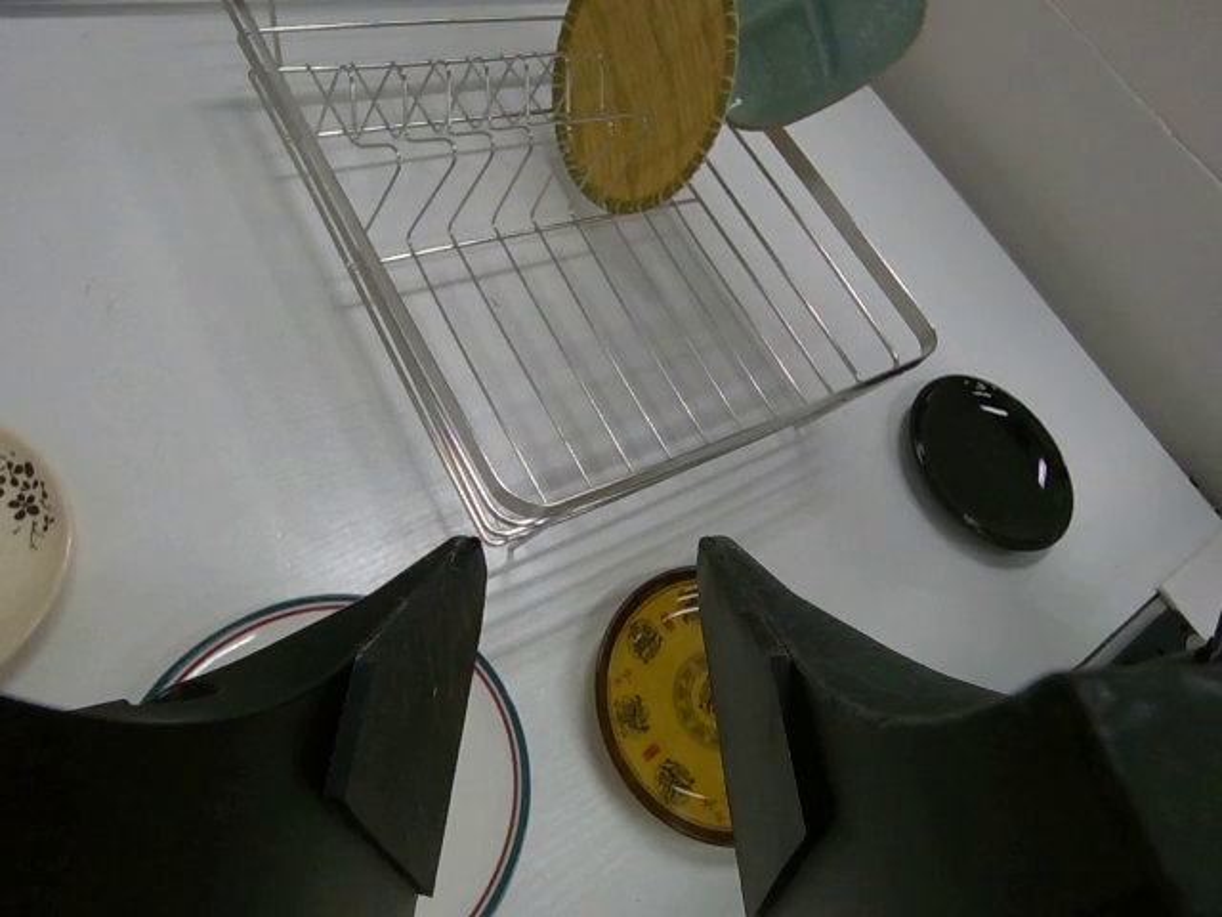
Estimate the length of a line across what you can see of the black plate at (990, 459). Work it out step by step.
Actual span ≈ 14.8 cm
Edge pixels: (921, 392), (1063, 534)
Span in pixels = √((1063 - 921)² + (534 - 392)²) = 201 px
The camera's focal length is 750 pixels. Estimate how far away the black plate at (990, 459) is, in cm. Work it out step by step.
Depth = focal length × actual span / span in pixels = 750 × 14.8 / 201 = 55.2 cm
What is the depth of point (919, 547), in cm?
52.5
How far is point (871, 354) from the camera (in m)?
0.599
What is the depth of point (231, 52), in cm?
52.1
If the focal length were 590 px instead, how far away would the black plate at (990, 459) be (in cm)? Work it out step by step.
Depth = focal length × actual span / span in pixels = 590 × 14.8 / 201 = 43.4 cm
